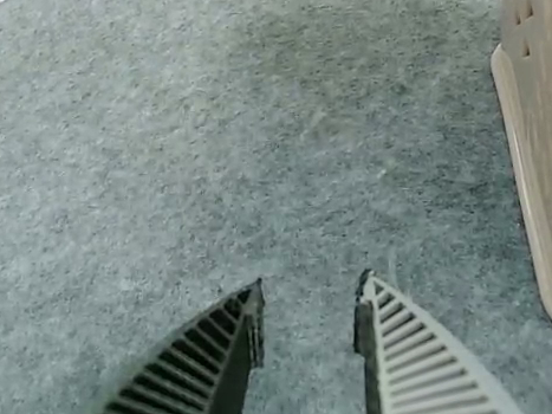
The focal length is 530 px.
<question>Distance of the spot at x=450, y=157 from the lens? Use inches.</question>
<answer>8.5 in</answer>
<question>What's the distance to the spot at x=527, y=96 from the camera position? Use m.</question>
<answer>0.186 m</answer>
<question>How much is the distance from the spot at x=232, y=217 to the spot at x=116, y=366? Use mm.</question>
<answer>76 mm</answer>
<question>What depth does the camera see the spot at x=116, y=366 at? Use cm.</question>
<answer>21.1 cm</answer>
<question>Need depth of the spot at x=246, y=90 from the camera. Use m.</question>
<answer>0.277 m</answer>
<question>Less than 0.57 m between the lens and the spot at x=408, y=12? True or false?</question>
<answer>True</answer>
